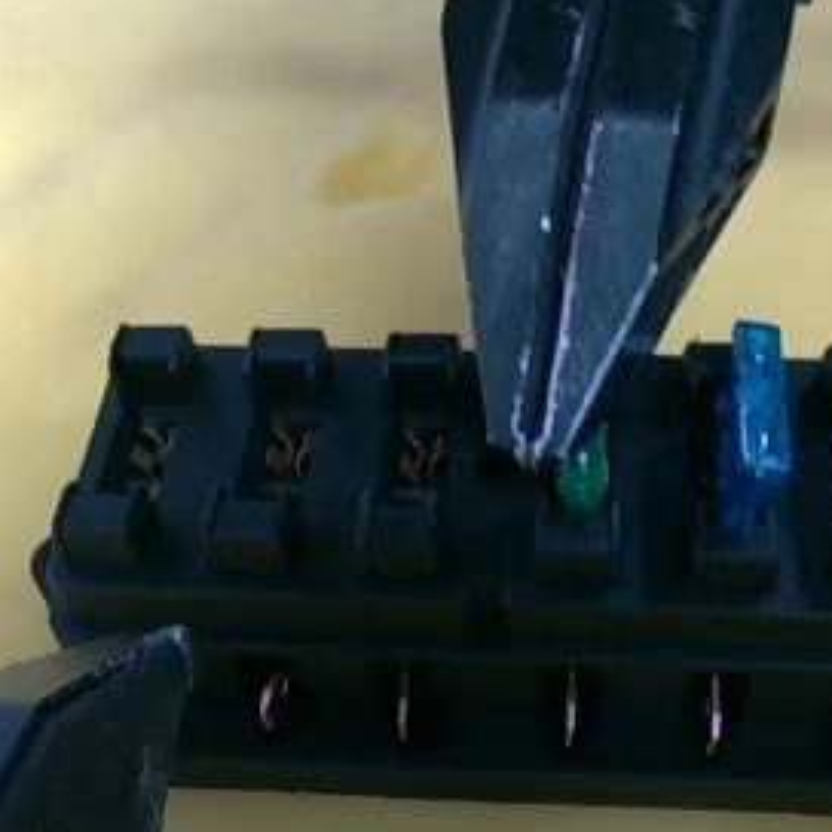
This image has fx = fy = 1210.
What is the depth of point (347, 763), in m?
0.121
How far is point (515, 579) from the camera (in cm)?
10.9
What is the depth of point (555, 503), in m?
0.110
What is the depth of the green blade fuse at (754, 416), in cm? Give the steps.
Physical size ≈ 1.8 cm
Opposite edges: (754, 322), (754, 521)
Size in the image = 521 - 322 = 199 px
Distance from the camera = focal length × physical size / size in the image = 1210 × 1.8 / 199 = 10.9 cm
